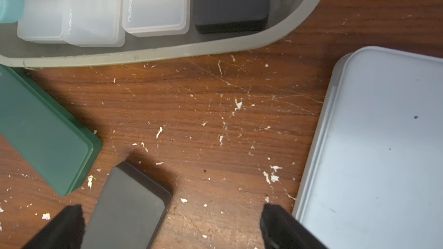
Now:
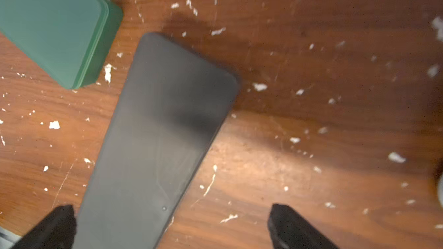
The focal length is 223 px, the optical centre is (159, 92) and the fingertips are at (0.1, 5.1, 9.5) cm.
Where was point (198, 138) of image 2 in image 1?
[144, 236]
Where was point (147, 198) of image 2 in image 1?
out of view
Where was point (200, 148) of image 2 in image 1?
[147, 240]
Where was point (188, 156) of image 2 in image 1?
[138, 248]
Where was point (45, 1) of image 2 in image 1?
[52, 137]
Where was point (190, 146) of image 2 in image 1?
[139, 241]
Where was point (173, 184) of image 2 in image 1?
out of view
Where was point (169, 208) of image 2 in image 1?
out of view
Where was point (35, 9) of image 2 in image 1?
[44, 140]
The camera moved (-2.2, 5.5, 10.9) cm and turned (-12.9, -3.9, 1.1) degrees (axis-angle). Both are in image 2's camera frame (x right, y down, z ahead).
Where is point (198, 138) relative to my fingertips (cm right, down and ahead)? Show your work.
Same point in image 1: (144, 236)
Lens distortion: small
Corrected for the turn = (144, 236) rotated by (12.9, 3.9, -1.1) degrees = (162, 173)
Shift in x = 162 − 198 = -36 px
Pixels from centre = 162 − 159 = 3 px
Depth = (focal length × move right − pixels from centre × move ahead) / shift = (223 × (-2.2) − 3 × 10.9) / (-36) = (-490.6 − 32.7) / (-36) = -523.3 / (-36) = 14.5 cm
Right of the camera ≈ 2.6 cm
Down from the camera ≈ 2.8 cm
Offset = (right, down, depth) − fingertips = (2.6, 2.8, 14.5) − (0.1, 5.1, 9.5) = (2.5, -2.3, 5.0) cm
Would the fingertips close on that exact spot? no
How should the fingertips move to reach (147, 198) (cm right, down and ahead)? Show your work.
Same point in image 1: out of view, so can't triangulate
Depth by eye ≈ 15.9 cm
Right of the camera ≈ -0.9 cm
Down from the camera ≈ 7.1 cm
Offset = (right, down, depth) − fingertips = (-0.9, 7.1, 15.9) − (0.1, 5.1, 9.5) = (-1.0, 2.0, 6.4) cm
Would the fingertips close on that exact spot? no
